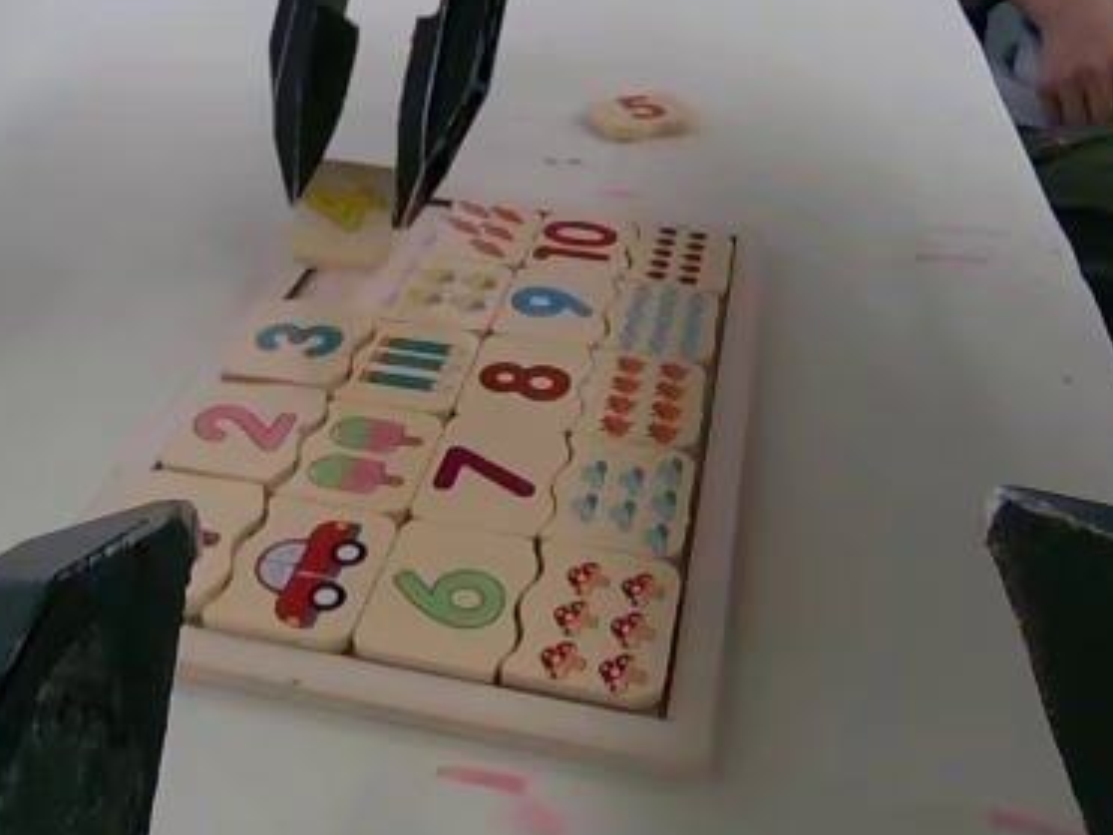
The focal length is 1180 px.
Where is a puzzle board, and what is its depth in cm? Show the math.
Pixel: (462, 459)
Edges: (156, 432), (736, 501)
Size in pixels = √((736 - 156)² + (501 - 432)²) = 584 px
Physical size ≈ 12.5 cm
Distance = focal length · physical size / size in pixels = 1180 · 12.5 / 584 = 25.3 cm
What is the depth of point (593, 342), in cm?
28.9
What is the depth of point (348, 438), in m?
0.25
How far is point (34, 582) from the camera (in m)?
0.07
